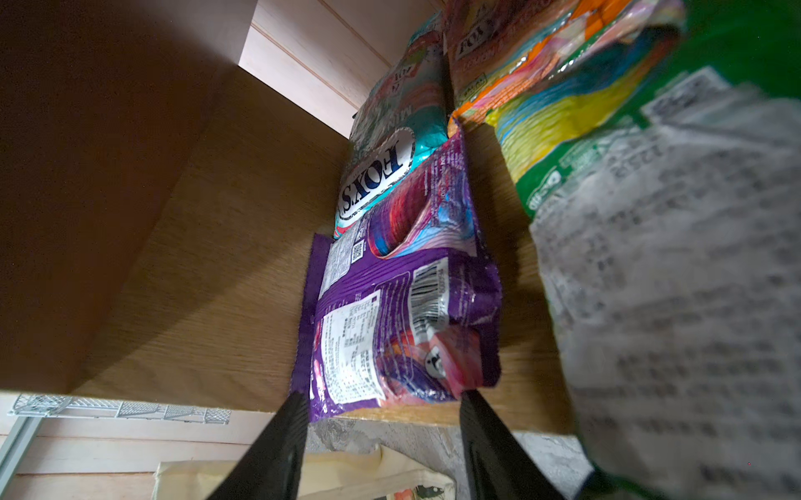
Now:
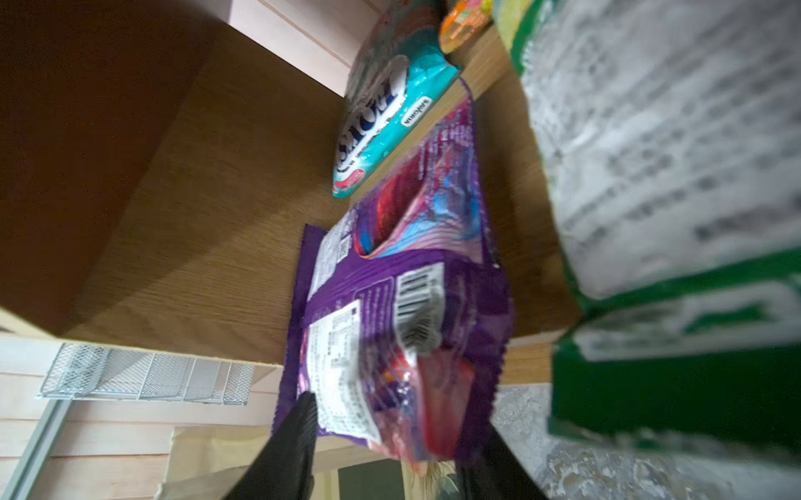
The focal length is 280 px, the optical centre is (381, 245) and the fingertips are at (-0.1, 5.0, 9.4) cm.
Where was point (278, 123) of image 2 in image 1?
[285, 166]
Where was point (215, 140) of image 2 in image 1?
[224, 186]
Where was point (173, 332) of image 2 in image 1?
[177, 384]
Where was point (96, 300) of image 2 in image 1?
[105, 354]
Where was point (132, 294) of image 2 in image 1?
[139, 347]
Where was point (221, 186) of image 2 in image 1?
[227, 233]
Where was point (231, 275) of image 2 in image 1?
[234, 323]
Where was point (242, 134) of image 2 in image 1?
[249, 179]
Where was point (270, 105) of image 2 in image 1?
[277, 148]
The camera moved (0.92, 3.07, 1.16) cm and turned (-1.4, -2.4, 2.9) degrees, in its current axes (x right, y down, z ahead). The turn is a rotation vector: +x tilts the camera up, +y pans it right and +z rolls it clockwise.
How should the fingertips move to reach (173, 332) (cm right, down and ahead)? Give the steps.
Same point in image 1: (177, 384)
Lens distortion: small
Without the rotation = (177, 384) rotated by (1.4, 2.4, -2.9) degrees = (203, 381)
Shift in y = 381 - 332 = 49 px
Pixels from centre = 381 - 245 = 136 px
Depth = (focal length · move down - pixels from centre · move ahead) / shift = (280 · 3.07 - 136 · 1.16) / 49 = (859.6 - 157.76) / 49 = 701.84 / 49 = 14.3 cm
Right of the camera ≈ -10.6 cm
Down from the camera ≈ 4.2 cm
Offset = (right, down, depth) - fingertips = (-10.6, 4.2, 14.3) - (-0.1, 5.0, 9.4) = (-10.5, -0.8, 4.9) cm
Is that point where the fingertips would close? no
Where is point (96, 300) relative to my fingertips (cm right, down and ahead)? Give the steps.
Same point in image 1: (105, 354)
Lens distortion: small
Without the rotation = (105, 354) rotated by (1.4, 2.4, -2.9) degrees = (135, 355)
Shift in y = 355 - 300 = 55 px
Pixels from centre = 355 - 245 = 110 px
Depth = (focal length · move down - pixels from centre · move ahead) / shift = (280 · 3.07 - 110 · 1.16) / 55 = (859.6 - 127.6) / 55 = 732 / 55 = 13.3 cm
Right of the camera = (x - centre x) · depth / focal length = (96 - 381) · 13.3 / 280 = -13.5 cm
Down from the camera = (y - centre y) · depth / focal length = (300 - 245) · 13.3 / 280 = 2.6 cm
Offset = (right, down, depth) - fingertips = (-13.5, 2.6, 13.3) - (-0.1, 5.0, 9.4) = (-13.4, -2.4, 3.9) cm
Is that point where the fingertips would close? no
